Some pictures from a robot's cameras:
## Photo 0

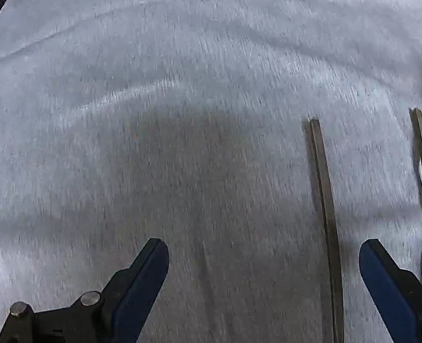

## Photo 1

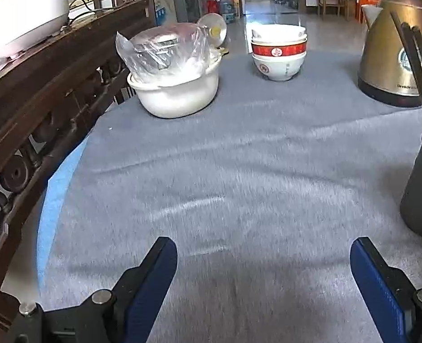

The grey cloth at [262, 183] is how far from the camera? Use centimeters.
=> 33.8cm
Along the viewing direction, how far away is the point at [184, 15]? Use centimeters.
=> 249.6cm
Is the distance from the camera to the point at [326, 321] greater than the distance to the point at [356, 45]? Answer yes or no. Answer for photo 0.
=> no
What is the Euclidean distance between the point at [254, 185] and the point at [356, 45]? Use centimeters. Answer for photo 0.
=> 15.3cm
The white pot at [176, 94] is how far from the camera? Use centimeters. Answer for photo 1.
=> 45.4cm
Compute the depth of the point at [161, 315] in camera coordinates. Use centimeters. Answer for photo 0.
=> 13.6cm
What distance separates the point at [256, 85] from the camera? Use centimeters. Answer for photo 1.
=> 55.0cm
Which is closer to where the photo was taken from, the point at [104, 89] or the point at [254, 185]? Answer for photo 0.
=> the point at [254, 185]
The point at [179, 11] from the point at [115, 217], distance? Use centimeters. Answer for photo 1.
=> 263.3cm
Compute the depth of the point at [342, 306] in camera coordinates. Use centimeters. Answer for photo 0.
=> 12.9cm
